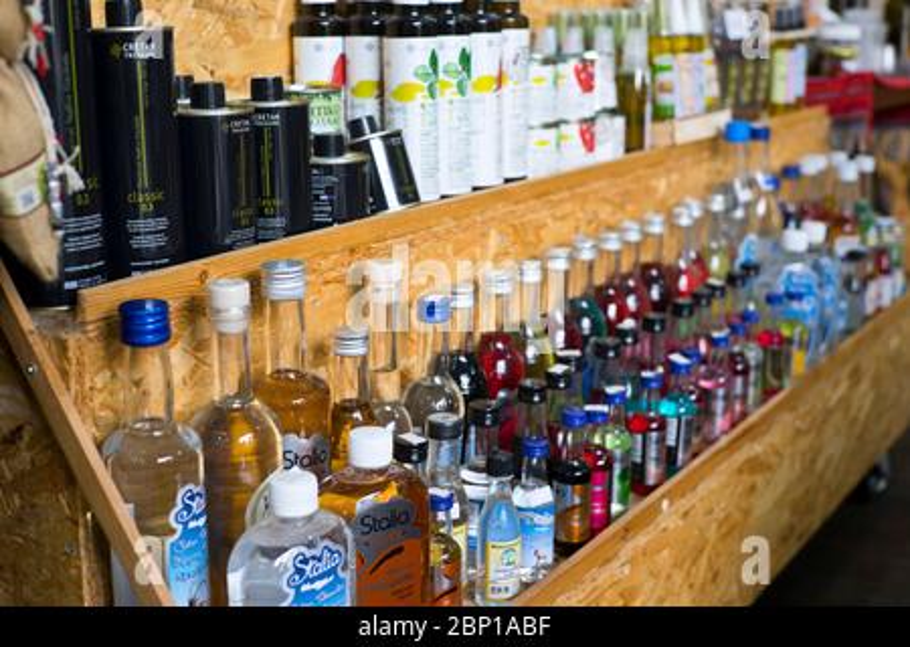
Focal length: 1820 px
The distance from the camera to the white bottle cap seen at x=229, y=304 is 1508 millimeters.
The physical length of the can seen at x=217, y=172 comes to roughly 146 millimeters.
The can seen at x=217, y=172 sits 1580 millimeters from the camera.
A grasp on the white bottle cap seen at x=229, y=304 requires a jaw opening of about 31 millimeters.
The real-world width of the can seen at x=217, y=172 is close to 63 millimeters.
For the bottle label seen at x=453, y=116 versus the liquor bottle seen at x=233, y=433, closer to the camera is the liquor bottle.
